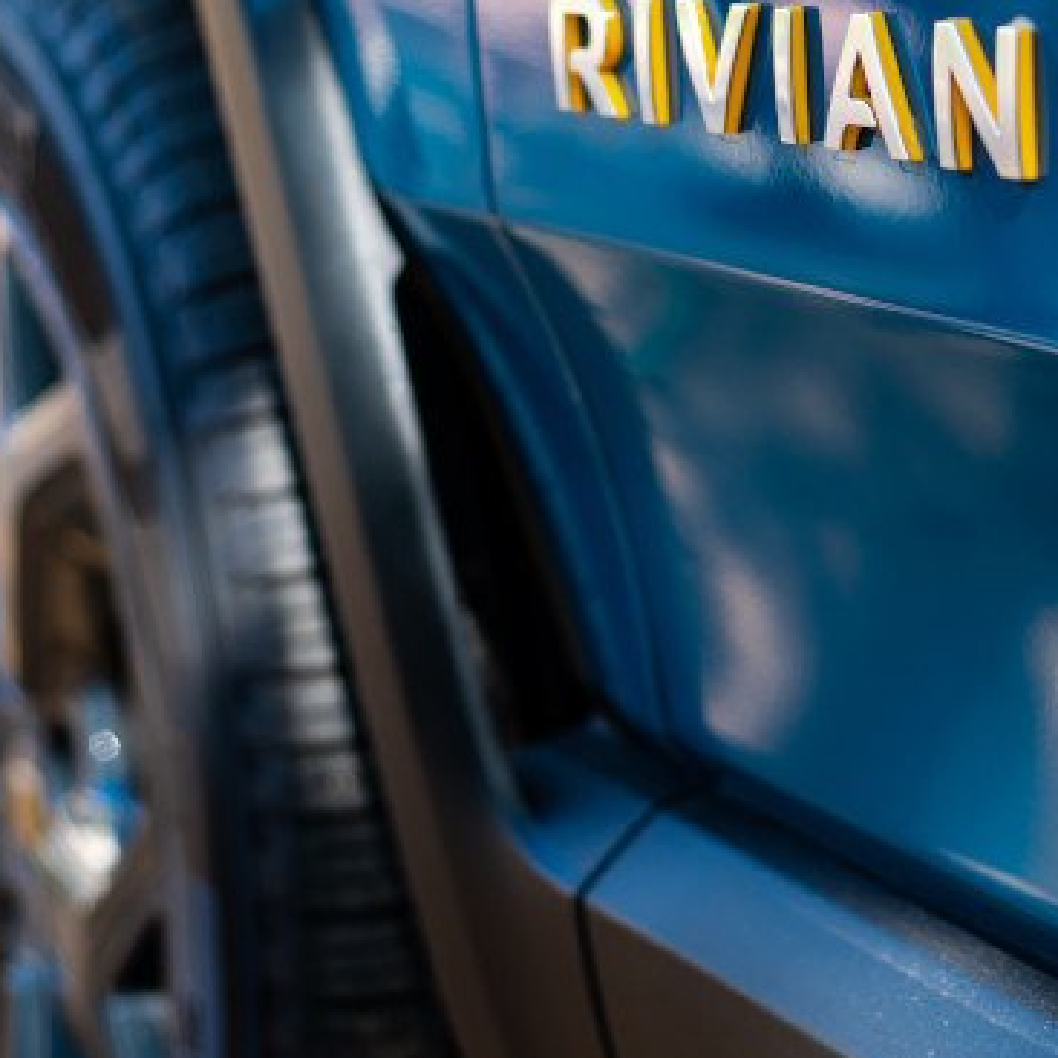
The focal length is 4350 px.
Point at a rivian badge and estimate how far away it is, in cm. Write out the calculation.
Position in the image: (802, 102)
Edge pixels: (549, 38), (1039, 108)
Span in pixels = √((1039 − 549)² + (108 − 38)²) = 495 px
True span ≈ 15.3 cm
Depth = focal length × true span ÷ span in pixels = 4350 × 15.3 ÷ 495 = 134.5 cm
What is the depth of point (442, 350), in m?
1.580
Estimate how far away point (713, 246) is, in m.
1.393
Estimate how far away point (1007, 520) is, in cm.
134.2
